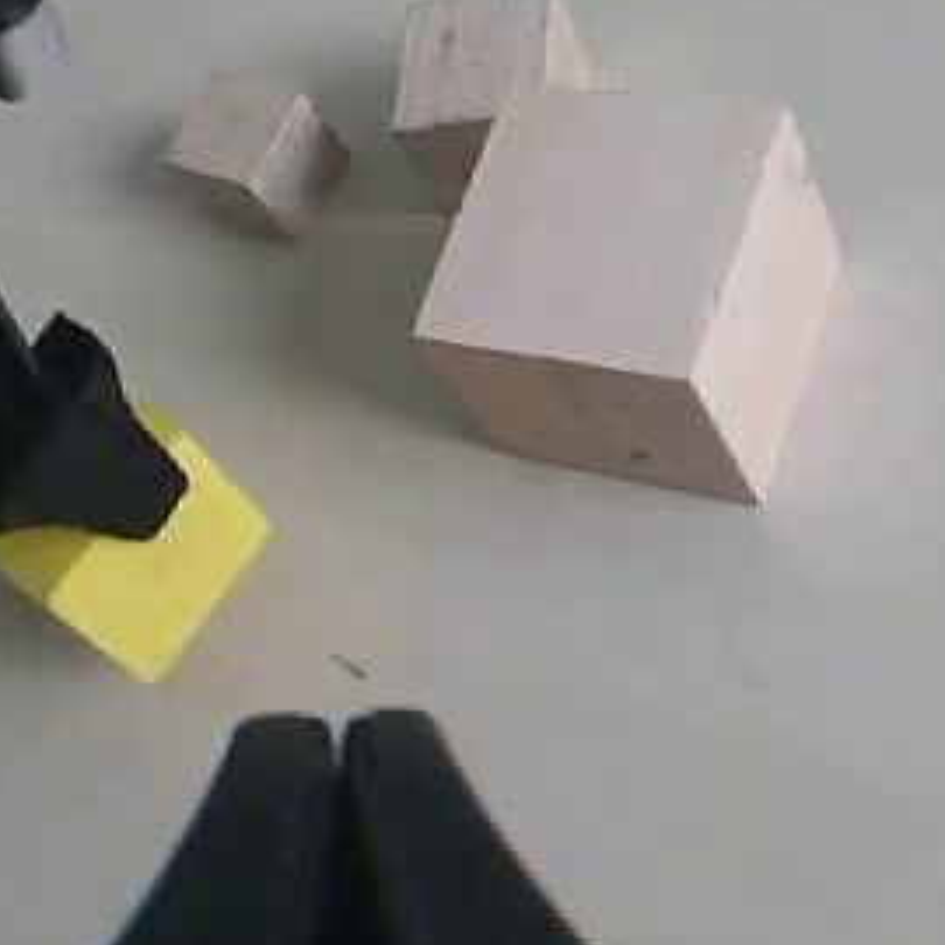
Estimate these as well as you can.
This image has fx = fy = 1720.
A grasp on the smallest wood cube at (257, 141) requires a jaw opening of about 2.2in.
